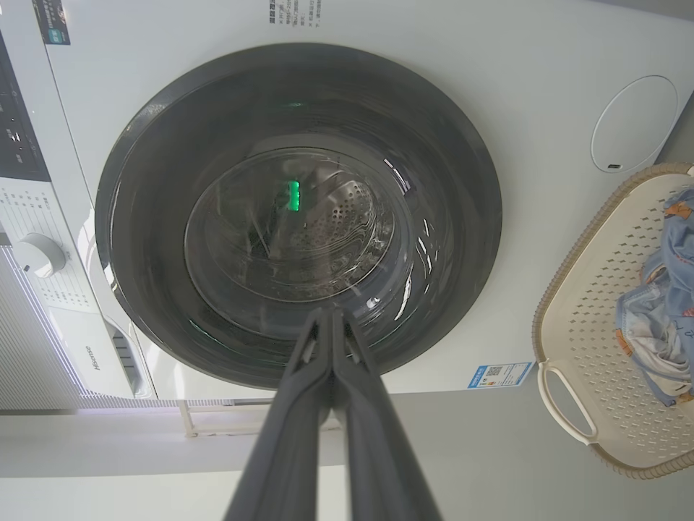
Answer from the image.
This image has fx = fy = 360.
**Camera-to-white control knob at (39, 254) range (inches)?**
approx. 16.5 inches

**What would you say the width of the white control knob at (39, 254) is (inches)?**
approx. 2.1 inches

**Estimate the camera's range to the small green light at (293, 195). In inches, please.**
approx. 17.6 inches

